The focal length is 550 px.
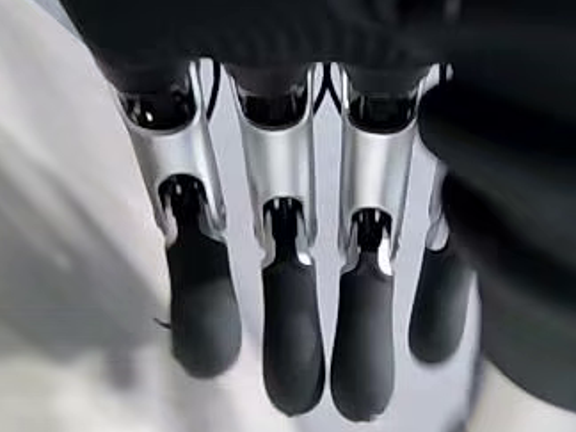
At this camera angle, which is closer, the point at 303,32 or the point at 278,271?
the point at 303,32

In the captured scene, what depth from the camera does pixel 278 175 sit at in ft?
0.453

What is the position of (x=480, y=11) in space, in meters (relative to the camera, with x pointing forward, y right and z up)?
(0.057, 0.019, 0.020)

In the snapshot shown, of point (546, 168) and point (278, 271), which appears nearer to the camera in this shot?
point (546, 168)

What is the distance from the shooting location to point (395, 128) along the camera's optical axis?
12.0 cm

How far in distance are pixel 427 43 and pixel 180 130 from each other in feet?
0.214

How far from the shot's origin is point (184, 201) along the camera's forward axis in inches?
4.88

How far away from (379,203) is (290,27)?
0.065 meters

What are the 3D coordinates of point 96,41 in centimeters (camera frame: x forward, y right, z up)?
(8.8, -2.7, 2.4)

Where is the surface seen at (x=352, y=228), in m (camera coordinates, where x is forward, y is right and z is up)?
(0.137, 0.016, -0.003)

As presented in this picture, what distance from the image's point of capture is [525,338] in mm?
80

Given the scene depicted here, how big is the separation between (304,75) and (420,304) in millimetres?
56

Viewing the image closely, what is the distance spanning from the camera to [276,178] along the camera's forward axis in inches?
5.47

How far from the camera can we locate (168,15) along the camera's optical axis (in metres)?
0.081

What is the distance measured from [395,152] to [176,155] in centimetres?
4.6

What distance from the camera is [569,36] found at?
0.172 ft

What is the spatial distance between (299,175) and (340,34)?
6.9cm

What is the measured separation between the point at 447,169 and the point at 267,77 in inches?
2.06

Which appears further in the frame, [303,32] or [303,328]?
[303,328]

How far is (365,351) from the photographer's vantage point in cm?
12.3

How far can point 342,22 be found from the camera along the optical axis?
71 mm
